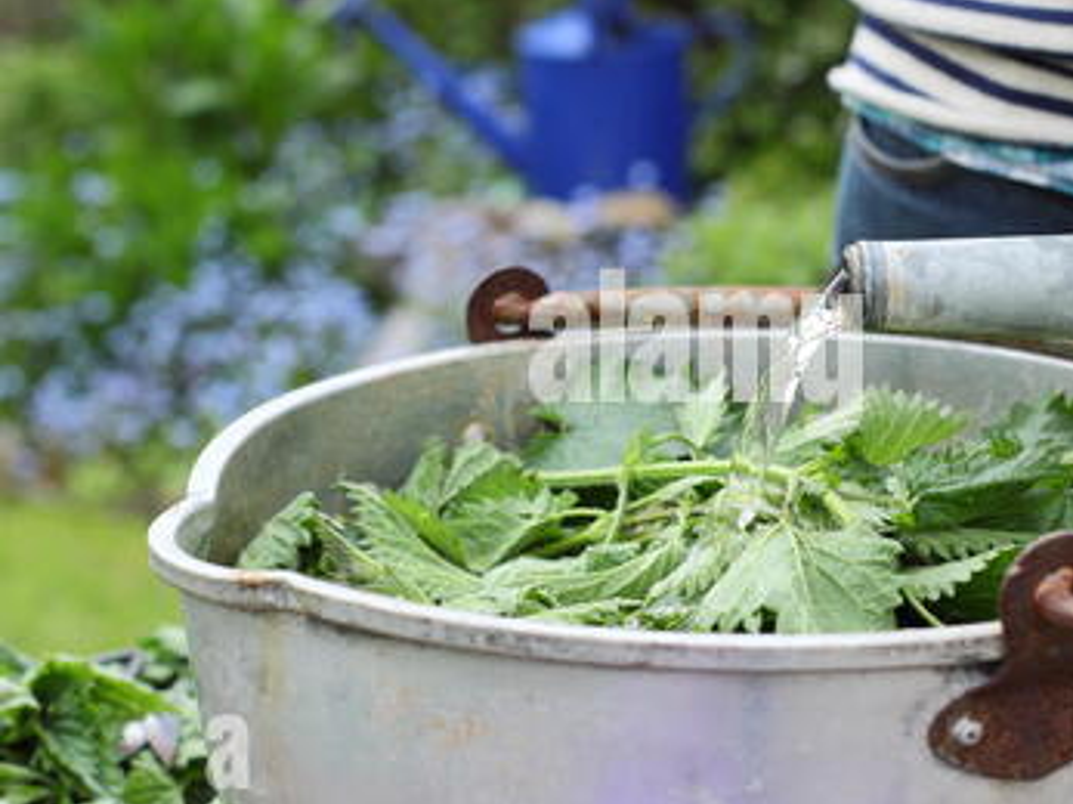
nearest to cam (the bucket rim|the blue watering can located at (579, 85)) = the bucket rim
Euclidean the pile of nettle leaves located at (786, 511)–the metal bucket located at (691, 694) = 0.124 metres
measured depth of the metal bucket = 0.870 metres
